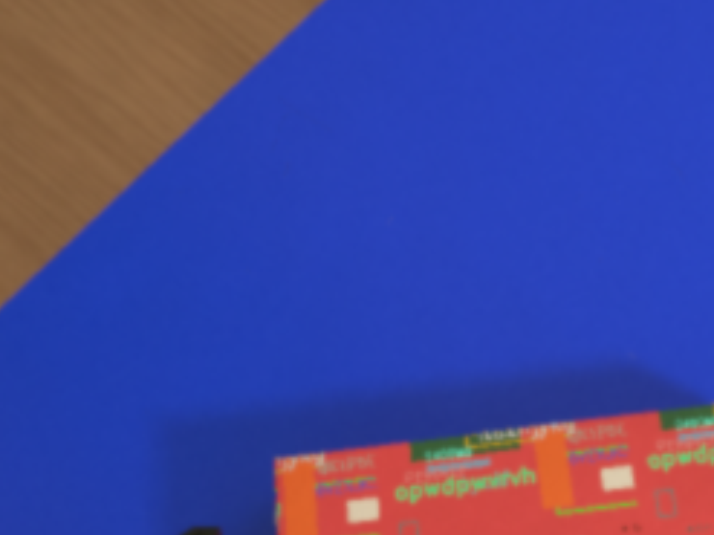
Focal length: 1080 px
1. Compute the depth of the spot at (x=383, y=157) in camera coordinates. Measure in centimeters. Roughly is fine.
38
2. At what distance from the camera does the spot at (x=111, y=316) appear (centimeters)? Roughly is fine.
37
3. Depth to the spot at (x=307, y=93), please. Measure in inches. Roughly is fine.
16
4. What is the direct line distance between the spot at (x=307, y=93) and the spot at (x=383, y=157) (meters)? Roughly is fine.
0.04
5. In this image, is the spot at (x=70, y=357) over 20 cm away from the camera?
yes
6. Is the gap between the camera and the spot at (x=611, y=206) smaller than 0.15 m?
no
